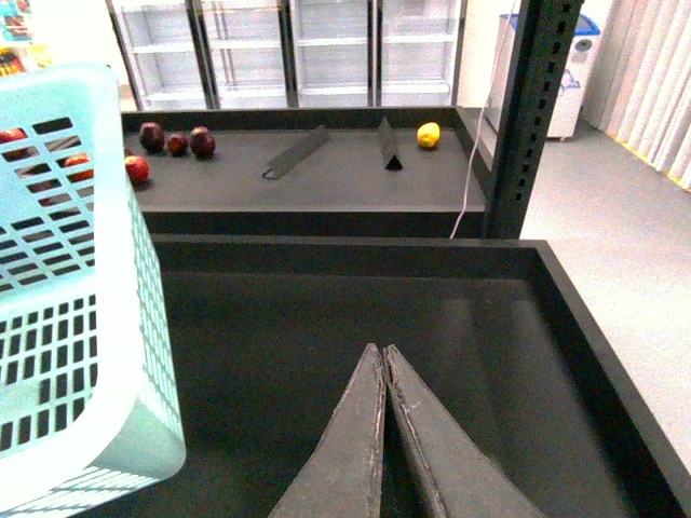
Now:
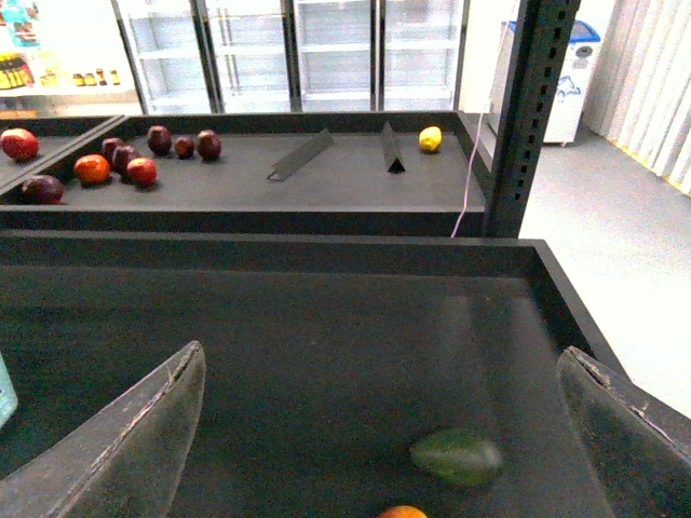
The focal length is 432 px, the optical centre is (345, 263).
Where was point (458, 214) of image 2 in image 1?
[457, 213]
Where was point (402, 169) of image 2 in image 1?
[399, 167]
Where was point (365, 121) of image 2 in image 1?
[362, 117]
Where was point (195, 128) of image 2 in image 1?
[189, 125]
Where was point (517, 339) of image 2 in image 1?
[519, 344]
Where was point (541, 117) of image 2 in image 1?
[543, 115]
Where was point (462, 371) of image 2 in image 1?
[463, 378]
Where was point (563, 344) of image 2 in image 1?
[565, 349]
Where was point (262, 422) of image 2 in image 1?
[257, 433]
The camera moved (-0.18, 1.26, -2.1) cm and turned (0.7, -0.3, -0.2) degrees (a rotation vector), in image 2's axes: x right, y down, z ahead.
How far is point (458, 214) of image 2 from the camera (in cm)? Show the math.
Same point in image 1: (457, 213)
Lens distortion: small
Without the rotation = (457, 213) rotated by (-0.7, 0.3, 0.2) degrees = (459, 219)
Shift in y = 219 − 214 = 5 px, too small to triangulate
Depth ≈ 84.9 cm
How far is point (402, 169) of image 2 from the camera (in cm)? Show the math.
Same point in image 1: (399, 167)
Lens distortion: small
Without the rotation = (399, 167) rotated by (-0.7, 0.3, 0.2) degrees = (401, 173)
Shift in y = 173 − 169 = 4 px, too small to triangulate
Depth ≈ 120.1 cm
